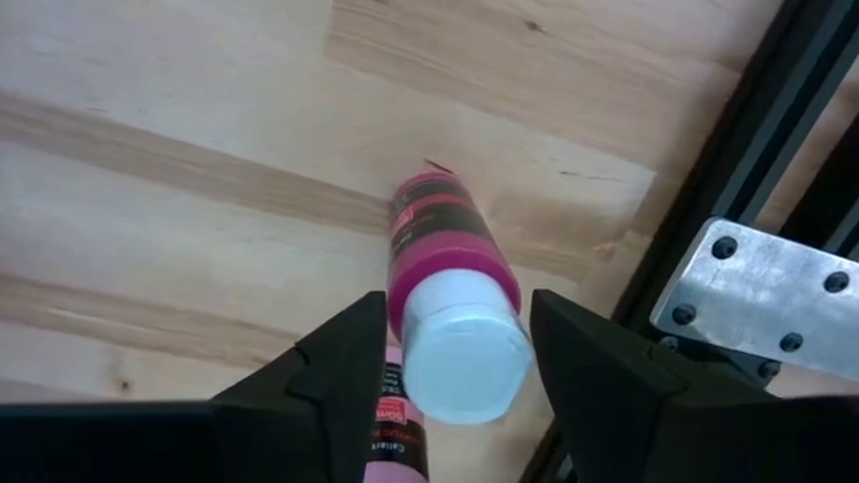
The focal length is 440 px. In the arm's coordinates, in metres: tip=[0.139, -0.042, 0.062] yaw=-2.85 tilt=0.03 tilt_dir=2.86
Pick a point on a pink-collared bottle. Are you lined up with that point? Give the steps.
Pink-collared bottle: pixel (454, 299)
Spot straight below the gripper: (470, 312)
Offset right in the image ≈ -0.005 m
Offset up in the image ≈ 0.013 m
Image right, in the arm's axes = (cos(yaw), sin(yaw)) = (cos(-2.85), sin(-2.85)) = (-0.958, -0.287)
Image up, in the arm's axes = (-sin(yaw), cos(yaw)) = (0.287, -0.958)
Move = offset right × image right + offset up × image up = -0.005 × (-0.958, -0.287) + 0.013 × (0.287, -0.958) = (0.009, -0.011) m
New position = tip + move = (0.139, -0.042) + (0.009, -0.011) = (0.148, -0.053) m
Distance to move = √(0.009² + (-0.011)²) = 0.014 m
Lined up (within 0.02 m)? 0.014 < 0.02, so yes
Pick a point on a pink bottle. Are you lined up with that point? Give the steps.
Pink bottle: pixel (397, 450)
Spot straight below the gripper: (470, 312)
Offset right in the image ≈ -0.021 m
Offset up in the image ≈ -0.065 m
Image right, in the arm's axes = (cos(yaw), sin(yaw)) = (cos(-2.85), sin(-2.85)) = (-0.958, -0.287)
Image up, in the arm's axes = (-sin(yaw), cos(yaw)) = (0.287, -0.958)
Move = offset right × image right + offset up × image up = -0.021 × (-0.958, -0.287) + (-0.065) × (0.287, -0.958) = (0.001, 0.068) m
New position = tip + move = (0.139, -0.042) + (0.001, 0.068) = (0.140, 0.026) m
Distance to move = √(0.001² + 0.068²) = 0.068 m
Lined up (within 0.02 m)? 0.068 ≥ 0.02, so no
